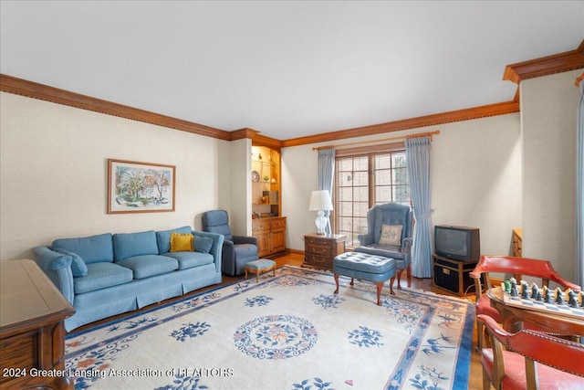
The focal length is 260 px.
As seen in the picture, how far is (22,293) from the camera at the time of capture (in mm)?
1060

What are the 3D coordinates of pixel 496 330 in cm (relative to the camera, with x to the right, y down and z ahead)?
(105, 69, 134)

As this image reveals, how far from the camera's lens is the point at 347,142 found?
554cm

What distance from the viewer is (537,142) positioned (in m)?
2.77

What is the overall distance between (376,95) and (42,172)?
447 cm

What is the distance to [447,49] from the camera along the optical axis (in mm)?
2500

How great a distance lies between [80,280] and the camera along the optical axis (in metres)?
2.84

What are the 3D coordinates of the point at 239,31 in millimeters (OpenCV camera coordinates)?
(-445, -1384, 2205)

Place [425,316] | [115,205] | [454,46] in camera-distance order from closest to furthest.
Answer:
[454,46]
[425,316]
[115,205]

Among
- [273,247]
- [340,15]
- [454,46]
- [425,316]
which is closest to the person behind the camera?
[340,15]

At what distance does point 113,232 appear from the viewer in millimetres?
3932

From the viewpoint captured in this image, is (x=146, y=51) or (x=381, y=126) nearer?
(x=146, y=51)

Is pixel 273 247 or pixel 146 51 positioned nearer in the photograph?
pixel 146 51

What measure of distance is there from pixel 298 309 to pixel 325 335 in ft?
2.18

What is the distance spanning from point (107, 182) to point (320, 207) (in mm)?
3534

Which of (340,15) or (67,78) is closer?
(340,15)

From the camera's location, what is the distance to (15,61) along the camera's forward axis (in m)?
2.66

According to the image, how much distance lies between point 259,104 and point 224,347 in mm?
3178

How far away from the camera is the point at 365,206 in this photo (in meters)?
5.41

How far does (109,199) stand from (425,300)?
4.72m

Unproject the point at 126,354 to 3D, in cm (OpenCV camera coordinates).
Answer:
(-147, 141, 230)

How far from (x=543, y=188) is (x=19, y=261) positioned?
14.7 ft

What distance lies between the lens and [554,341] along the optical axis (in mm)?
1088
